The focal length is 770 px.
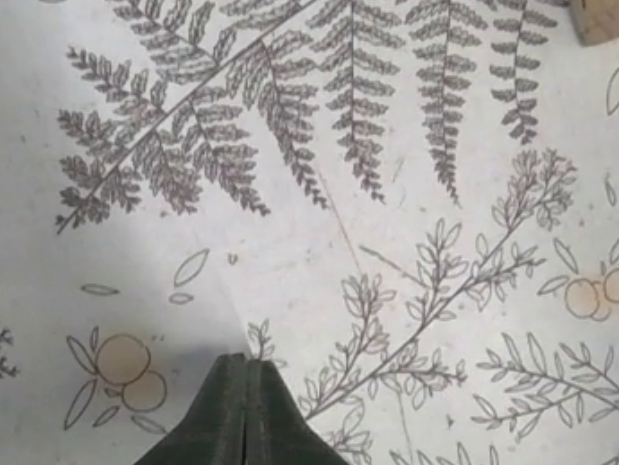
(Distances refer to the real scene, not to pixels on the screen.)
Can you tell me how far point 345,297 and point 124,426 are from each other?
5.1cm

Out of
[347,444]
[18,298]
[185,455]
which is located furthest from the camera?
[347,444]

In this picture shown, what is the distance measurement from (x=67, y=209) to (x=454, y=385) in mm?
89

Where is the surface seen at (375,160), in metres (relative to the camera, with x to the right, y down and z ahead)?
(0.014, -0.015, 0.164)

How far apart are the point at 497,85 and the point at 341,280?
0.06 m

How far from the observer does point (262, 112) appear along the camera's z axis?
156mm

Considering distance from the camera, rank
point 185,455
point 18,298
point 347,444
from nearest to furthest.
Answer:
point 185,455, point 18,298, point 347,444

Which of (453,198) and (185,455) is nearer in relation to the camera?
(185,455)

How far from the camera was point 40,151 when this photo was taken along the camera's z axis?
14.0cm

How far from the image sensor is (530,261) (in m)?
0.18

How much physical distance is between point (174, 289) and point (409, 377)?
54mm

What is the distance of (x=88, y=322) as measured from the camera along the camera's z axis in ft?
0.47

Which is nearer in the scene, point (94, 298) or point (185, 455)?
point (185, 455)

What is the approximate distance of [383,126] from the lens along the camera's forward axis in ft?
0.54

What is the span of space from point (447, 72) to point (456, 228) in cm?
3.4

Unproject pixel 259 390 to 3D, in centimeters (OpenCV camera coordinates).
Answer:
(-0.8, 2.5, 12.3)

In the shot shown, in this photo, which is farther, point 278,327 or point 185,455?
point 278,327

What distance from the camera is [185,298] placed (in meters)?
0.15

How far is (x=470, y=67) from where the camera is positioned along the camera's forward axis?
0.565ft

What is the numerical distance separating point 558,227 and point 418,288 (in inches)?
1.49

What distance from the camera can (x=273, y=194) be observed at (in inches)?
6.13

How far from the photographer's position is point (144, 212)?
147mm

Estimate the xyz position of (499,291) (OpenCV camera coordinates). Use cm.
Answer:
(4.2, 1.3, 17.3)
